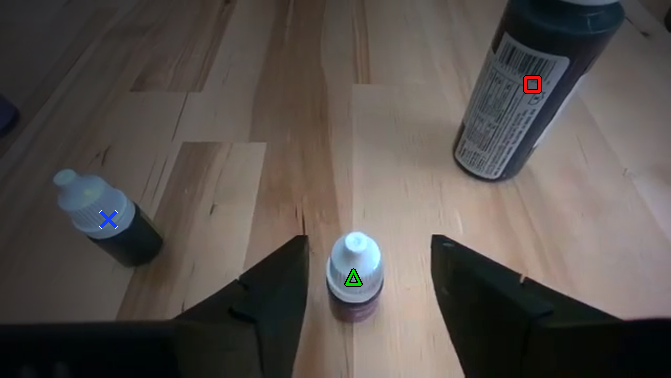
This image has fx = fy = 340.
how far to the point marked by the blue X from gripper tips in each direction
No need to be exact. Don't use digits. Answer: Left: nine centimetres; up: one centimetre; forward: one centimetre
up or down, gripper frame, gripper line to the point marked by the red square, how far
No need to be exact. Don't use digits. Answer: Up: five centimetres
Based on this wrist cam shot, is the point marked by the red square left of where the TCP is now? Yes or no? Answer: No
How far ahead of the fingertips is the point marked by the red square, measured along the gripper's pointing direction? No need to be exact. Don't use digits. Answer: Three centimetres
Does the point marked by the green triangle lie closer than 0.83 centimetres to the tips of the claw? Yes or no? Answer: No
